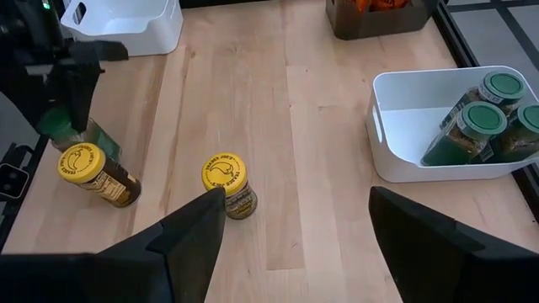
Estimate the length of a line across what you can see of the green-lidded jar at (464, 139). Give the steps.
Real span ≈ 4.5 cm
Opposite edges: (449, 124), (478, 153)
Span in pixels = √((478 - 449)² + (153 - 124)²) = 41 px
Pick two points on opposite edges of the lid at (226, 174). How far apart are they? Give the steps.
Real span ≈ 4.7 cm
Opposite edges: (202, 174), (246, 174)
Span in pixels = 246 - 202 = 44 px
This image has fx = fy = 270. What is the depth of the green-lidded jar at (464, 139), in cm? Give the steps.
Distance = focal length × real span / span in pixels = 270 × 4.5 / 41 = 29.6 cm
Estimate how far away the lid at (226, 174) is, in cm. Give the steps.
Distance = focal length × real span / span in pixels = 270 × 4.7 / 44 = 28.8 cm
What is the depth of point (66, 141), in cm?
33.1
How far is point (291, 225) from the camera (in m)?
0.37
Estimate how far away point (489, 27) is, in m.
1.69
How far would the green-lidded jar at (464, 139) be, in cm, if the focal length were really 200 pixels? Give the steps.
Distance = focal length × real span / span in pixels = 200 × 4.5 / 41 = 22.0 cm
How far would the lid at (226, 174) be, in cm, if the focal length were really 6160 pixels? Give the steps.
Distance = focal length × real span / span in pixels = 6160 × 4.7 / 44 = 658.0 cm
